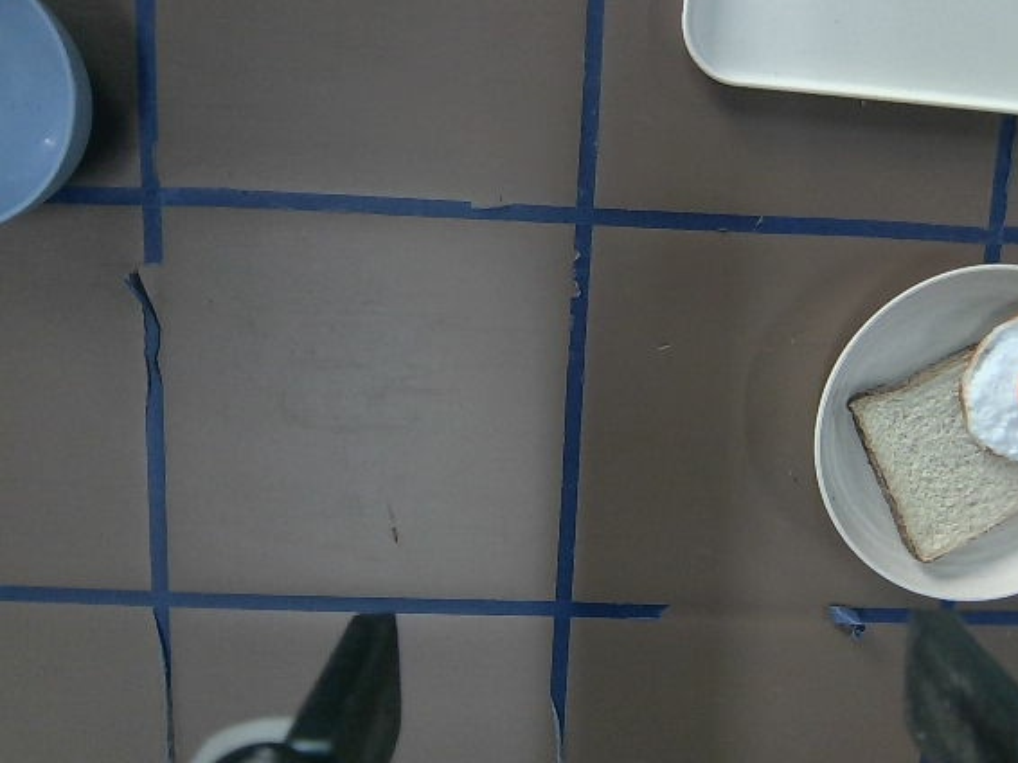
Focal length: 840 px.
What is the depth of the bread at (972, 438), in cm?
51.2
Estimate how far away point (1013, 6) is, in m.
0.454
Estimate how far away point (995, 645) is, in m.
0.535
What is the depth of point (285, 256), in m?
0.466
